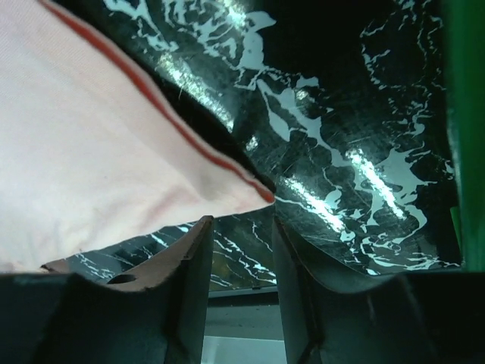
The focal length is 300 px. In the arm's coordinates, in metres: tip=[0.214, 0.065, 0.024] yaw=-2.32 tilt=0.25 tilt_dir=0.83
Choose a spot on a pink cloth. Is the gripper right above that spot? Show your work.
Pink cloth: at (103, 167)
Where the gripper would land: (249, 198)
Offset right in the image ≈ -0.090 m
Offset up in the image ≈ 0.000 m
Image right, in the arm's axes = (cos(yaw), sin(yaw)) = (cos(-2.32), sin(-2.32)) = (-0.681, -0.732)
Image up, in the arm's axes = (-sin(yaw), cos(yaw)) = (0.732, -0.681)
Move = offset right × image right + offset up × image up = -0.090 × (-0.681, -0.732) + 0.000 × (0.732, -0.681) = (0.061, 0.066) m
Target = tip + move = (0.214, 0.065) + (0.061, 0.066) = (0.275, 0.131) m
Distance to move = √(0.061² + 0.066²) = 0.090 m
Lined up (within 0.02 m)? 0.090 ≥ 0.02, so no
